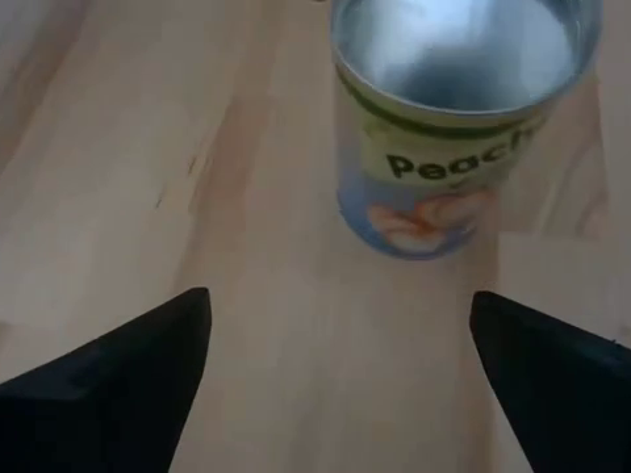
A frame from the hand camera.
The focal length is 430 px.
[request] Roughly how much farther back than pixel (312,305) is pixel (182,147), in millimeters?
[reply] 38
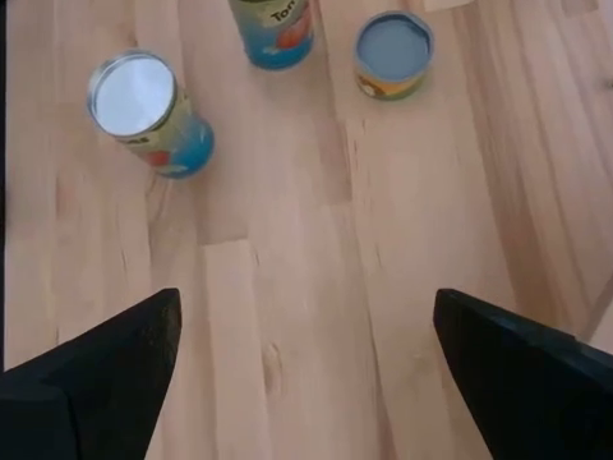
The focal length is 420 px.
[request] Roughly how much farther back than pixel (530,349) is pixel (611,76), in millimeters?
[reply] 285
